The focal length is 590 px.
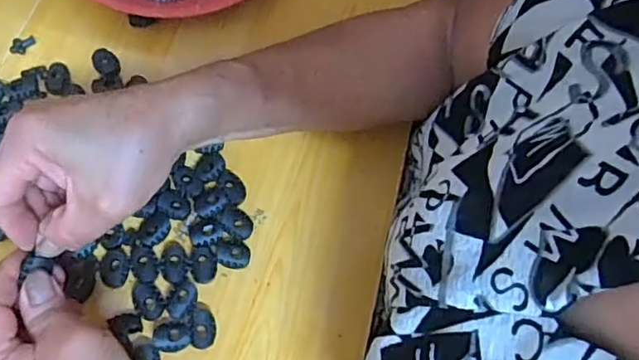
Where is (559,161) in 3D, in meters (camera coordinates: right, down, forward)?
(0.090, -0.009, 0.236)

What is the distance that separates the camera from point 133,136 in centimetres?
27.1

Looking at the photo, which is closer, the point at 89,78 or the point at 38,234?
the point at 38,234

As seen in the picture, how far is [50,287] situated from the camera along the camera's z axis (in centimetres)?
29.8

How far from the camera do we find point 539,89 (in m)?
0.28

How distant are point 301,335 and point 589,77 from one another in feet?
0.74

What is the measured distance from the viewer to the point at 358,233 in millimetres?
417

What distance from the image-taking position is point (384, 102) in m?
0.36

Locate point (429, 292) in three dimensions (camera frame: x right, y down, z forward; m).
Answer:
(0.047, 0.048, 0.276)

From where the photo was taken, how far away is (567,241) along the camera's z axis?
235mm

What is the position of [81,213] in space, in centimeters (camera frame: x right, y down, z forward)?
(-11.3, 1.5, 27.2)

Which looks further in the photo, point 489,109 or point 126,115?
point 489,109

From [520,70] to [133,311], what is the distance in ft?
0.84

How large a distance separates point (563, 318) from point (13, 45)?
38.6 centimetres

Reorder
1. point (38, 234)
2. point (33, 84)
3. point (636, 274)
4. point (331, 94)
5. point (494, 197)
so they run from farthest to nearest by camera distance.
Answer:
point (33, 84) → point (331, 94) → point (38, 234) → point (494, 197) → point (636, 274)

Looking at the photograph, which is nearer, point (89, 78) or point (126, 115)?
point (126, 115)

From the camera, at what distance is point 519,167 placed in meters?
0.25

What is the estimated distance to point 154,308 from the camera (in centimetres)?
36.4

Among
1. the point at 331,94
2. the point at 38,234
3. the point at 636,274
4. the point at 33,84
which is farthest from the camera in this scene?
the point at 33,84

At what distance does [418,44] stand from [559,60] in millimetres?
110

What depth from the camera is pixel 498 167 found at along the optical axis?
10.31 inches

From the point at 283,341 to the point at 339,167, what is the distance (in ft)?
0.39

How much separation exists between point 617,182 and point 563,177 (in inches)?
0.69
